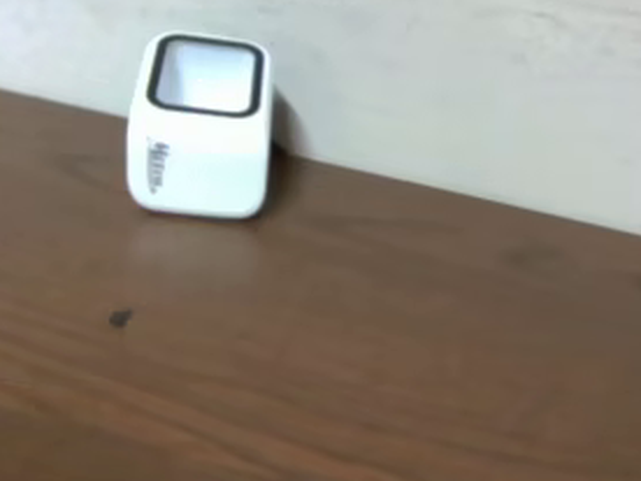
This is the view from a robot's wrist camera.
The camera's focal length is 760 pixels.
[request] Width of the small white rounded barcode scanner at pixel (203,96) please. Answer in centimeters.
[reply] Around 8.6 centimeters across.
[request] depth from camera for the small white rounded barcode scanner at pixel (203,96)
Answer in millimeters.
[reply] The camera is 490 millimeters from the small white rounded barcode scanner at pixel (203,96).
